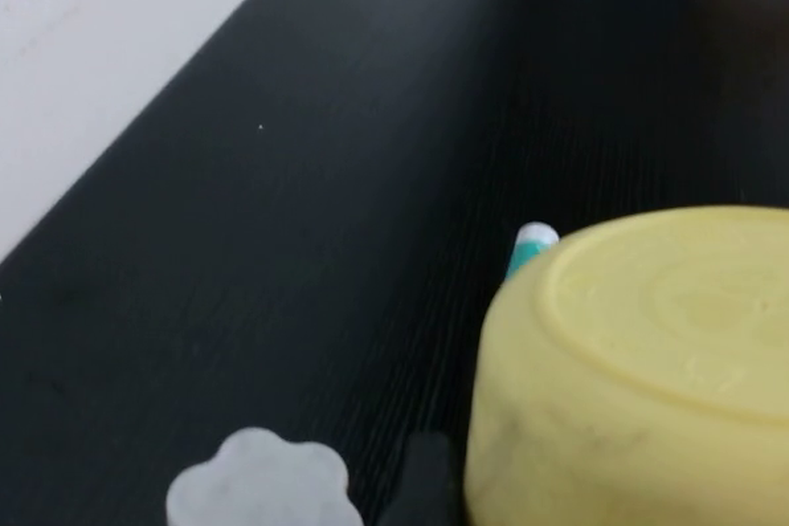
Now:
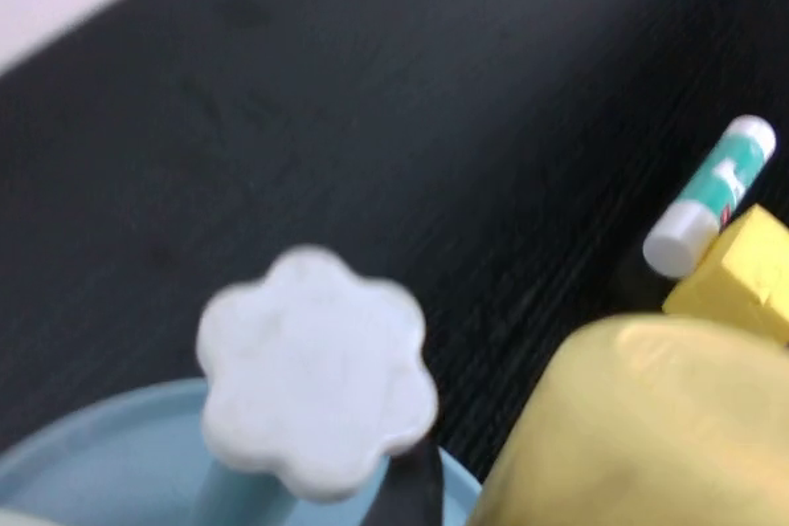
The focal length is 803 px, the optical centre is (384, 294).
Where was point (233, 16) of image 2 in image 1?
[54, 296]
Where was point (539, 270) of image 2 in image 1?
[403, 414]
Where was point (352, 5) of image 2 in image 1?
[161, 247]
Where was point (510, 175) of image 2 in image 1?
[349, 340]
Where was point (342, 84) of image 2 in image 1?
[173, 317]
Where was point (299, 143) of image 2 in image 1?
[149, 385]
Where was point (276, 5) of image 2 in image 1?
[91, 272]
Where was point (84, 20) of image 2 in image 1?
out of view
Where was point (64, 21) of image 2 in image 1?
out of view
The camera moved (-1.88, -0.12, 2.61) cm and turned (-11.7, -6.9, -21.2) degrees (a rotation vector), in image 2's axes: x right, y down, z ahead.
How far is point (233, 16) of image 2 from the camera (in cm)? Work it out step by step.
Match in image 1: (54, 296)
Lens distortion: small
Corrected for the turn = (54, 296) rotated by (11.7, 6.9, 21.2) degrees = (202, 34)
Shift in x = 202 - 233 = -31 px
Pixels from centre = 202 - 384 = -182 px
Depth = (focal length · move right - pixels from centre · move ahead) / shift = (803 · (-1.88) - (-182) · 2.61) / (-31) = (-1509.64 - (-475.02)) / (-31) = -1034.62 / (-31) = 33.4 cm
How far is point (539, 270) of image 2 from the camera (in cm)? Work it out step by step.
Match in image 1: (403, 414)
Lens distortion: small
Corrected for the turn = (403, 414) rotated by (11.7, 6.9, 21.2) degrees = (483, 269)
Shift in x = 483 - 539 = -56 px
Pixels from centre = 483 - 384 = 99 px
Depth = (focal length · move right - pixels from centre · move ahead) / shift = (803 · (-1.88) - 99 · 2.61) / (-56) = (-1509.64 - 258.39) / (-56) = -1768.03 / (-56) = 31.6 cm
